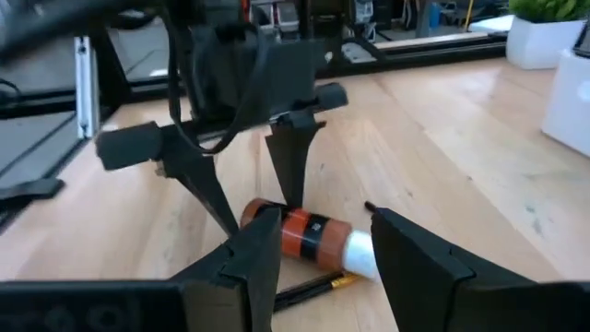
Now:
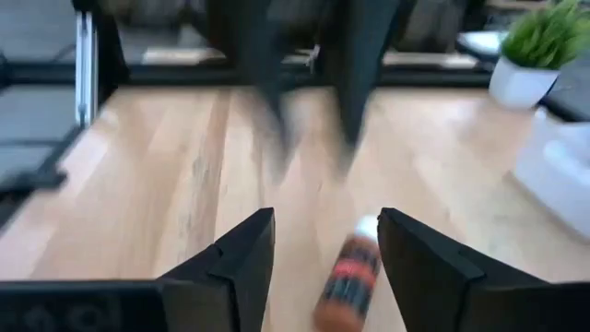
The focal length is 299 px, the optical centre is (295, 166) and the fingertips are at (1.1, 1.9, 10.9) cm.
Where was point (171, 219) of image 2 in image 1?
[161, 215]
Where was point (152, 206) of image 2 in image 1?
[143, 205]
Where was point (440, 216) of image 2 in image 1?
[460, 183]
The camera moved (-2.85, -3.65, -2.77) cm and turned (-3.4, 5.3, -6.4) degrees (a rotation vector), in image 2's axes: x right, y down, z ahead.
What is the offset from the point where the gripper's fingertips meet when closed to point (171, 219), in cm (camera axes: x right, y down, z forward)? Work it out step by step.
Same point in image 1: (161, 215)
Lens distortion: small
With the camera's turn undone = (161, 215) rotated by (3.4, -5.3, 6.4) degrees = (123, 181)
Parallax in x = 123 - 171 = -48 px
Pixels from centre = 123 - 295 = -172 px
Depth = (focal length * move right - pixels from centre * move ahead) / parallax = (299 * (-2.85) - (-172) * (-2.77)) / (-48) = (-852.15 - 476.44) / (-48) = -1328.59 / (-48) = 27.7 cm
Right of the camera = (x - centre x) * depth / focal length = (171 - 295) * 27.7 / 299 = -11.5 cm
Down from the camera = (y - centre y) * depth / focal length = (219 - 166) * 27.7 / 299 = 4.9 cm
Offset = (right, down, depth) - fingertips = (-11.5, 4.9, 27.7) - (1.1, 1.9, 10.9) = (-12.6, 3.0, 16.8) cm
Is that point where the fingertips would close? no
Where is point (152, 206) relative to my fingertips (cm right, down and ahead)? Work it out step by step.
Same point in image 1: (143, 205)
Lens distortion: small
With the camera's turn undone = (143, 205) rotated by (3.4, -5.3, 6.4) degrees = (105, 169)
Parallax in x = 105 - 152 = -47 px
Pixels from centre = 105 - 295 = -190 px
Depth = (focal length * move right - pixels from centre * move ahead) / parallax = (299 * (-2.85) - (-190) * (-2.77)) / (-47) = (-852.15 - 526.3) / (-47) = -1378.45 / (-47) = 29.3 cm
Right of the camera = (x - centre x) * depth / focal length = (152 - 295) * 29.3 / 299 = -14.0 cm
Down from the camera = (y - centre y) * depth / focal length = (206 - 166) * 29.3 / 299 = 3.9 cm
Offset = (right, down, depth) - fingertips = (-14.0, 3.9, 29.3) - (1.1, 1.9, 10.9) = (-15.1, 2.0, 18.4) cm
Is that point where the fingertips would close? no
